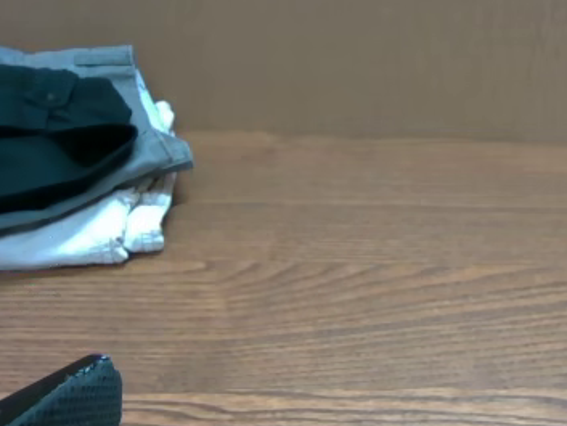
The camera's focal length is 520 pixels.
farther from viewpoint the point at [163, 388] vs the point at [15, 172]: The point at [15, 172].
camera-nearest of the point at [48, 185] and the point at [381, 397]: The point at [381, 397].
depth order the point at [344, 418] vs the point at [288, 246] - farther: The point at [288, 246].
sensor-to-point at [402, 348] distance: 32.4 cm.
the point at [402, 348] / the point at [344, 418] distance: 6.4 cm.
